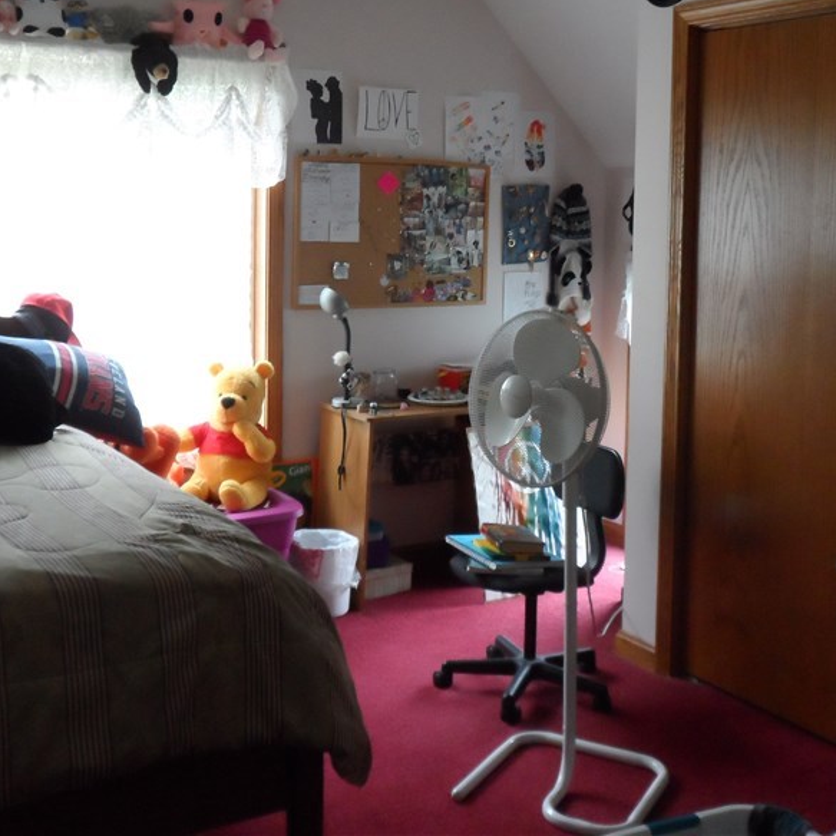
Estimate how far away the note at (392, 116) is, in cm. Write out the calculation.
Opposite edges: (356, 116), (420, 116)
Actual size ≈ 25.6 cm
Size in pixels = 420 - 356 = 64 px
Focal length ≈ 1190 px
Depth = focal length × actual size / size in pixels = 1190 × 25.6 / 64 = 476.0 cm
